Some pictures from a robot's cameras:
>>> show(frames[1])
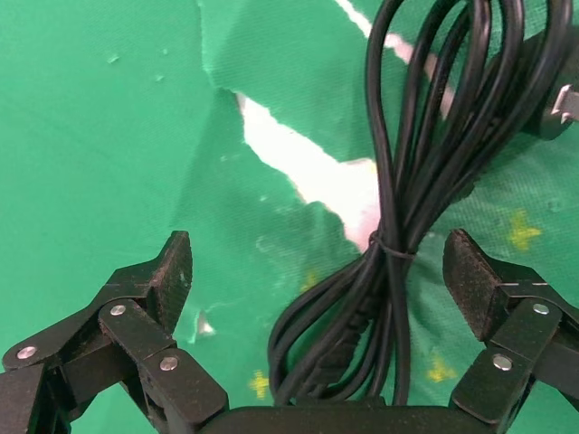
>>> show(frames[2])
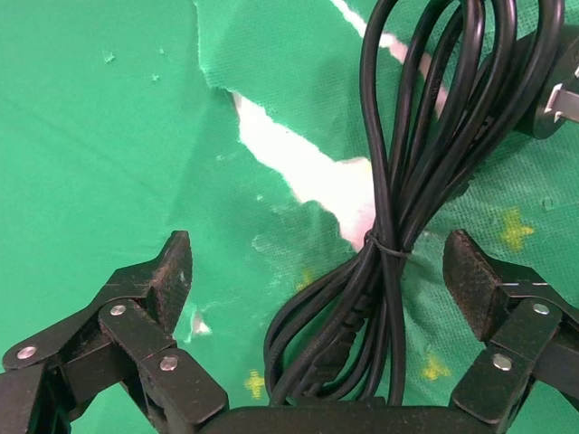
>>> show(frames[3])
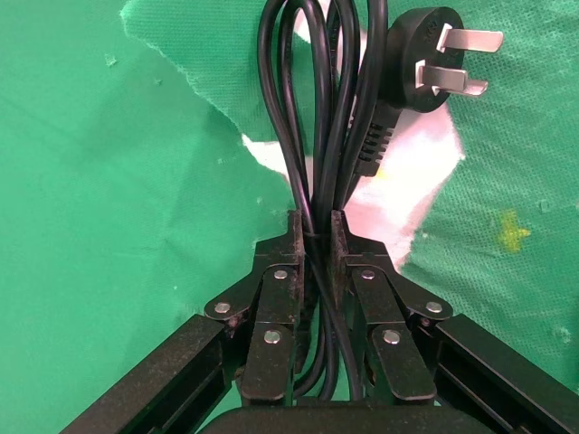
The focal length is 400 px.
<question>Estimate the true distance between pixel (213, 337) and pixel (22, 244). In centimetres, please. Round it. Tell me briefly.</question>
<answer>About 24 cm, straight-line.</answer>
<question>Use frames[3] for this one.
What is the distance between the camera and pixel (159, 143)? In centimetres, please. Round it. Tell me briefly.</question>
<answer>Looks like 22 cm.</answer>
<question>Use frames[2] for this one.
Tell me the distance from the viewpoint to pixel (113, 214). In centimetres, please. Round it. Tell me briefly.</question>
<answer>Close to 24 cm.</answer>
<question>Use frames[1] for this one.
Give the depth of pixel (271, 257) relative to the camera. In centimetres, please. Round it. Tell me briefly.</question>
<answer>Roughly 21 cm from the viewpoint.</answer>
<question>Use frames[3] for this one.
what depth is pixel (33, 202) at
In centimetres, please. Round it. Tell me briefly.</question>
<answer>Around 26 cm.</answer>
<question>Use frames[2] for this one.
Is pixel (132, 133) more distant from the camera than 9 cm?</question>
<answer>Yes</answer>
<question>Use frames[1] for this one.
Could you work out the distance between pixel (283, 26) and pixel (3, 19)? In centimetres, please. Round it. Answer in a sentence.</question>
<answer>I get 19 cm.</answer>
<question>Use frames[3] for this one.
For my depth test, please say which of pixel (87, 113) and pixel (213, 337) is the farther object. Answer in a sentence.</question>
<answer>Pixel (87, 113), it's more distant.</answer>
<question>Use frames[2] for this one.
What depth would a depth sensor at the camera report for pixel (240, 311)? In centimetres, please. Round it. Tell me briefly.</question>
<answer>Maybe 22 cm.</answer>
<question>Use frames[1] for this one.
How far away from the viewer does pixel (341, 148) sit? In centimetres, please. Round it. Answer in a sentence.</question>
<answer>Pixel (341, 148) sits about 19 cm away.</answer>
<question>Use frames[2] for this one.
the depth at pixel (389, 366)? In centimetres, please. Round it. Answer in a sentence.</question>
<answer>It's about 18 cm away.</answer>
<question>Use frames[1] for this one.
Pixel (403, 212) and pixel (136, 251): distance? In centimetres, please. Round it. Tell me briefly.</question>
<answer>Estimated: 16 cm.</answer>
